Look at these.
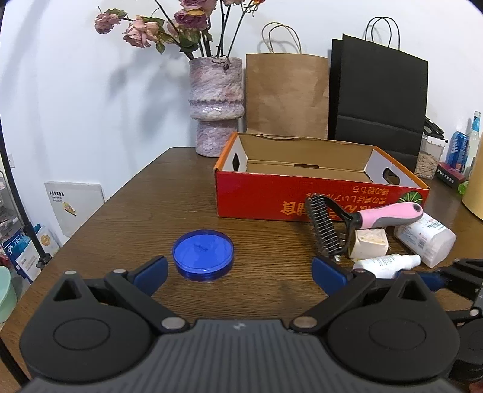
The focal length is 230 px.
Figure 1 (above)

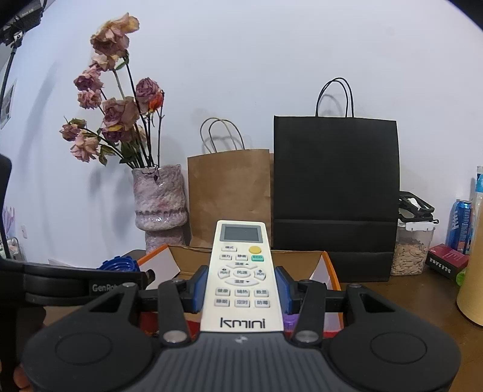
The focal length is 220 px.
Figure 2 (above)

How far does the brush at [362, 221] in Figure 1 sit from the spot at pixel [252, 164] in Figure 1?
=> 30.6 cm
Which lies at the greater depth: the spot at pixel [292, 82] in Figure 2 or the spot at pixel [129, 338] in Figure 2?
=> the spot at pixel [292, 82] in Figure 2
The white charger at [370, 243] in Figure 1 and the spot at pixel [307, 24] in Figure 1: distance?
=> 55.1 cm
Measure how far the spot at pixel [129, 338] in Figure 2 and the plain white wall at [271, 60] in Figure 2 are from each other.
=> 59.7 cm
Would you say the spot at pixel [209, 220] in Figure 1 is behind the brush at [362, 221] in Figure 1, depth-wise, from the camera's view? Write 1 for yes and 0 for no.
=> 1
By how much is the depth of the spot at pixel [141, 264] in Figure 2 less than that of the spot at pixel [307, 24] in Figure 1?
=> 6.3 cm
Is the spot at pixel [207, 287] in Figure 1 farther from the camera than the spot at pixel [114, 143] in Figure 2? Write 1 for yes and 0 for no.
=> 0
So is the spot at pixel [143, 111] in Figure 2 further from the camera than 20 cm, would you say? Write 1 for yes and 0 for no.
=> 1
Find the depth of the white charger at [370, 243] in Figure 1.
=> 21.7 cm
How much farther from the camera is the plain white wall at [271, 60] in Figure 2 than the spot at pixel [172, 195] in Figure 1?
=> 8.7 cm
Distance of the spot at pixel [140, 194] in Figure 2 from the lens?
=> 47.4 cm
